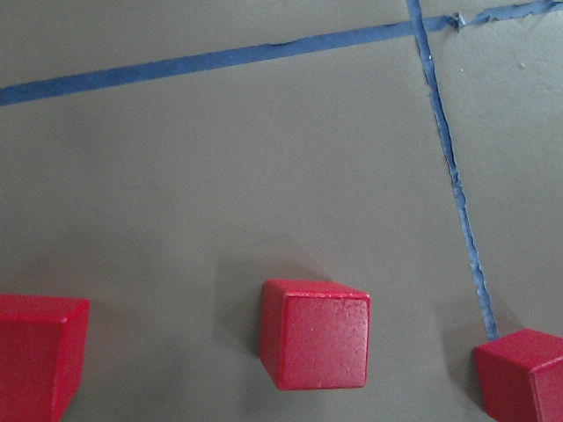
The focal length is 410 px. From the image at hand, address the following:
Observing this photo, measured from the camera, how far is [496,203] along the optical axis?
299 mm

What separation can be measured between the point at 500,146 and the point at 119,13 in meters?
0.272

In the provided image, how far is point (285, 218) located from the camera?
260mm

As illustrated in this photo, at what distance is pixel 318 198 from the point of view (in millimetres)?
266

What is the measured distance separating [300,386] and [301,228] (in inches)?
3.78

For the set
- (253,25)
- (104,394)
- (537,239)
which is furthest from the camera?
(537,239)

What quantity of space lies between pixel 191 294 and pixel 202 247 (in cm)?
2.9

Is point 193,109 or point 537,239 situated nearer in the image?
point 193,109

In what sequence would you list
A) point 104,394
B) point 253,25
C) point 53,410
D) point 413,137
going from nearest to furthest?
point 53,410, point 104,394, point 253,25, point 413,137

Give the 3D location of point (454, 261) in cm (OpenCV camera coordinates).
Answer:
(12.2, 3.4, 28.9)

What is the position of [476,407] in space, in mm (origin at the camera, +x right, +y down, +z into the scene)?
(137, 137, 288)

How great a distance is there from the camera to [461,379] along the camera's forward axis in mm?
286

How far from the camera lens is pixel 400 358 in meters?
0.276

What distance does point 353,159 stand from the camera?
272 millimetres

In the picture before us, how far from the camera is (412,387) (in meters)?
0.277

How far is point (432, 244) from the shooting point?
0.935 ft

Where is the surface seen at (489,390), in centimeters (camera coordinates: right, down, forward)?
(14.1, 12.1, 27.8)

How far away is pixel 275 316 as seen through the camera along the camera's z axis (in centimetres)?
21.9

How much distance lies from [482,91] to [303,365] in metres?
0.234

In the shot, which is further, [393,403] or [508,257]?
[508,257]

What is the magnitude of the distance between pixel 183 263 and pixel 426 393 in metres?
0.186

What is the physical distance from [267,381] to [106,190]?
0.150 meters

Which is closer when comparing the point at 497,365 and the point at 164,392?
the point at 164,392
